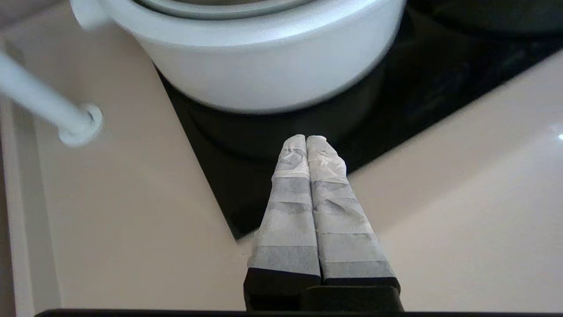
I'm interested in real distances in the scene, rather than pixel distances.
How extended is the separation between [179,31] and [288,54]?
0.085 m

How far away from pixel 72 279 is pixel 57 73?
0.292 m

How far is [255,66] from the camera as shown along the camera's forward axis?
23.7 cm

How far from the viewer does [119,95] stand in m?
0.369

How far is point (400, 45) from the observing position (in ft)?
1.130

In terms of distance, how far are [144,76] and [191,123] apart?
0.110 m

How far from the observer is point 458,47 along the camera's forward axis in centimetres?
33.5

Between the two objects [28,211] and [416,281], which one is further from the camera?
[28,211]

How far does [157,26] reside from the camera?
0.227 m

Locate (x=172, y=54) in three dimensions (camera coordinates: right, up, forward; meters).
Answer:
(-0.093, 0.091, 0.242)

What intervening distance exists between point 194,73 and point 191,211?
0.136 m

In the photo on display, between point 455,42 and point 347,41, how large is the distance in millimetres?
183

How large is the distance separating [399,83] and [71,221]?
389 mm

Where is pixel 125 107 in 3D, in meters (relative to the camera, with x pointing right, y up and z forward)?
(-0.198, 0.068, 0.360)

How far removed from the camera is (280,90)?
0.908 feet

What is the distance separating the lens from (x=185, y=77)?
0.279 metres

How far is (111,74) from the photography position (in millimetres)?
387

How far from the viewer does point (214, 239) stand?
0.912 feet

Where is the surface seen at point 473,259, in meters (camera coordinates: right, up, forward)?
(0.164, -0.084, 0.246)
